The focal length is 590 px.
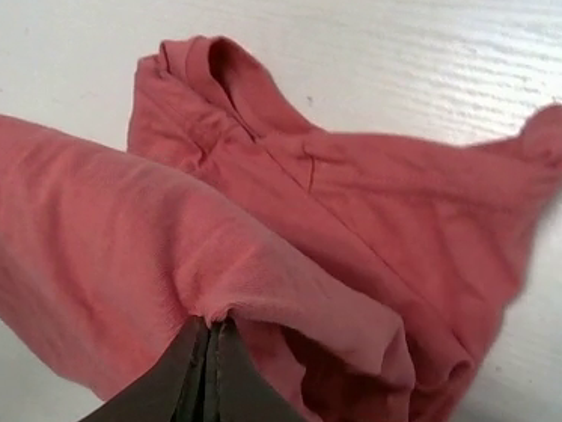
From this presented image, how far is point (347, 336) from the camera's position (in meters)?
0.186

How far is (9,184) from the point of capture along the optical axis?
0.190 metres

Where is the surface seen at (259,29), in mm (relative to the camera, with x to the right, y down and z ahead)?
(-13, -102, 342)

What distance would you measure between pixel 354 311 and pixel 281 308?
0.051m

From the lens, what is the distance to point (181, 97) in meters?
0.343

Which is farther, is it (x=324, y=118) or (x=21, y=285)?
(x=324, y=118)

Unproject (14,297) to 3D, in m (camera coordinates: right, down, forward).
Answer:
(-0.100, 0.032, 0.212)

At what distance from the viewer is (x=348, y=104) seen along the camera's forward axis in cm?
31.2

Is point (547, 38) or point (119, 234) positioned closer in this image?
point (119, 234)

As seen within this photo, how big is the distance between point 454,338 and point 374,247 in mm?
56

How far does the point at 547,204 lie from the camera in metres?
0.262

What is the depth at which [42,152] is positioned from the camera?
0.193m

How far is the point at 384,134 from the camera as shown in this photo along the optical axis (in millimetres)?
294

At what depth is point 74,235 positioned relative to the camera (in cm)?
17.9

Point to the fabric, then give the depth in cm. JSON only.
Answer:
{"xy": [207, 241], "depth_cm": 16.7}

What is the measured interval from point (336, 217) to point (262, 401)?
21.4cm

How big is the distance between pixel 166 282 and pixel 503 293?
16.3cm

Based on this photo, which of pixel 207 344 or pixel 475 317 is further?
pixel 475 317
